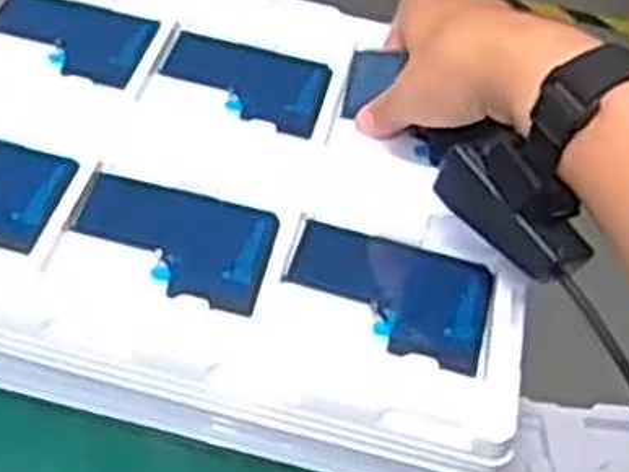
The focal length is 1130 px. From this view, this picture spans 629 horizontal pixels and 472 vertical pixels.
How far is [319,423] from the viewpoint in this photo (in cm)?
45.0

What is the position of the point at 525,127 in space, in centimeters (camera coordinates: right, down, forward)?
(9.0, -4.6, 48.5)

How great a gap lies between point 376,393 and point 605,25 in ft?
6.46

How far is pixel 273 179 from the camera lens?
1.794ft

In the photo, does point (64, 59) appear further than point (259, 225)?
Yes

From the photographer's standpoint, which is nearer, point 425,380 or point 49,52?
point 425,380

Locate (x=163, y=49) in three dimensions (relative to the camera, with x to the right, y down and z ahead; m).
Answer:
(-0.082, -0.102, 0.609)

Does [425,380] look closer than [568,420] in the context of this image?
Yes

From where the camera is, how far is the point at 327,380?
1.510 ft

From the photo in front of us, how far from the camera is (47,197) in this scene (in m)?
0.51

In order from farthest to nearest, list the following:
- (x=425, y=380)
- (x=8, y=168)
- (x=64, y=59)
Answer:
(x=64, y=59), (x=8, y=168), (x=425, y=380)

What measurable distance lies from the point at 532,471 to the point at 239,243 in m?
0.37

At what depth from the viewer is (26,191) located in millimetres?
513

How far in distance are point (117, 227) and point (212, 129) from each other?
83 millimetres

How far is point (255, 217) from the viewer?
0.53 meters

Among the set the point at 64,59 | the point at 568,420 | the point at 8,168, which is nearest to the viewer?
the point at 8,168

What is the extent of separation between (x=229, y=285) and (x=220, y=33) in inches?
7.82

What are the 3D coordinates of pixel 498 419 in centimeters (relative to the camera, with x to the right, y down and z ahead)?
(7.2, 7.2, 45.5)

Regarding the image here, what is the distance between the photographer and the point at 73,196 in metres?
0.52

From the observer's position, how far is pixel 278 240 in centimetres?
51.8

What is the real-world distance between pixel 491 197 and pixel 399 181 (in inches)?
3.04

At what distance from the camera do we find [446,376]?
0.47 metres

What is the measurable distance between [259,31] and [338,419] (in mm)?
268
